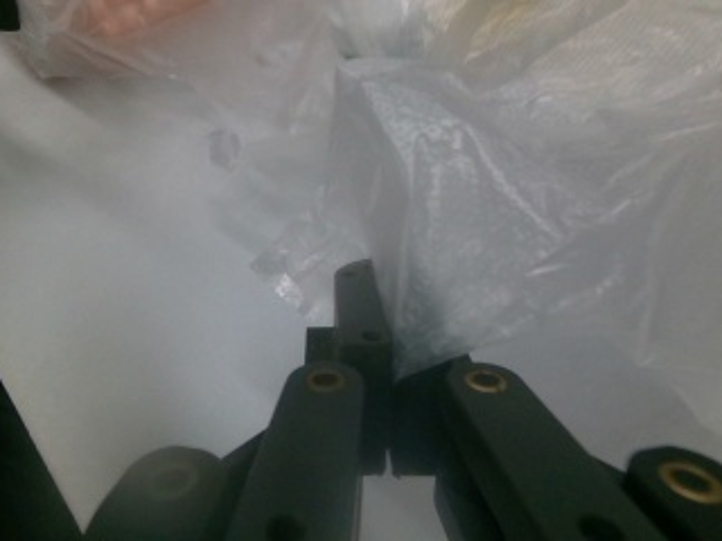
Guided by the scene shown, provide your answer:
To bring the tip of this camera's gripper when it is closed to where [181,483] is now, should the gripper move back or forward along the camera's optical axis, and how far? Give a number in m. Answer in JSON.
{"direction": "back", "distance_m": 0.061}

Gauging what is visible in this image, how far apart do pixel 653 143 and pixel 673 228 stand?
0.038m

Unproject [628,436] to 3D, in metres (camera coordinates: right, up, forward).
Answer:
(0.074, -0.046, 0.141)

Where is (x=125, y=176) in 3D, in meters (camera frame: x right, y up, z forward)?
(-0.120, 0.048, 0.241)

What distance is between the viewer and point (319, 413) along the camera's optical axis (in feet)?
0.205

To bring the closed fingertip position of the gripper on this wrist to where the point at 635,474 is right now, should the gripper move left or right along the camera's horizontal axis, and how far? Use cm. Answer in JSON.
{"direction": "right", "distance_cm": 2.8}

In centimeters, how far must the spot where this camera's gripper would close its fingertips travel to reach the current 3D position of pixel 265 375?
7.3

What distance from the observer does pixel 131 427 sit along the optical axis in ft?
0.546

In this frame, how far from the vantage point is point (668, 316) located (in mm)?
146

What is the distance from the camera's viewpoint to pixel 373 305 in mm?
89

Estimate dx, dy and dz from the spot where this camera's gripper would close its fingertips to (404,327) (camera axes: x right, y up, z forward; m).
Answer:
(0.006, -0.004, -0.026)

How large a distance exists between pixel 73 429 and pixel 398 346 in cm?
14.7

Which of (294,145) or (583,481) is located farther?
(294,145)

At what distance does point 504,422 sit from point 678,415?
11.0 cm

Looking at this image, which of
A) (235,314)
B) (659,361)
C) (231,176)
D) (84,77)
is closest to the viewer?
(659,361)

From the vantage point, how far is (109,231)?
0.222 meters

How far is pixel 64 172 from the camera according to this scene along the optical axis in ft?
0.829

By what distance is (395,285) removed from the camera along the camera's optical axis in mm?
94

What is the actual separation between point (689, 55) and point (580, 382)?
0.485 feet

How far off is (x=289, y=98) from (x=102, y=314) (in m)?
0.139

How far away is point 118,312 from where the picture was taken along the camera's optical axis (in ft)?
0.639

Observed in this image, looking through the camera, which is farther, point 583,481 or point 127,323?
point 127,323

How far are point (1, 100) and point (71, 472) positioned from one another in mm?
272

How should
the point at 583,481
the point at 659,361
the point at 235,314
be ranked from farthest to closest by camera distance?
the point at 235,314 > the point at 659,361 > the point at 583,481

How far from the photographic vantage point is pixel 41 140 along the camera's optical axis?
0.895 ft

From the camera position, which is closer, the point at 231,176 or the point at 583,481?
the point at 583,481

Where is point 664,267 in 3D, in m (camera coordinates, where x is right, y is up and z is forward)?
(0.094, 0.001, 0.158)
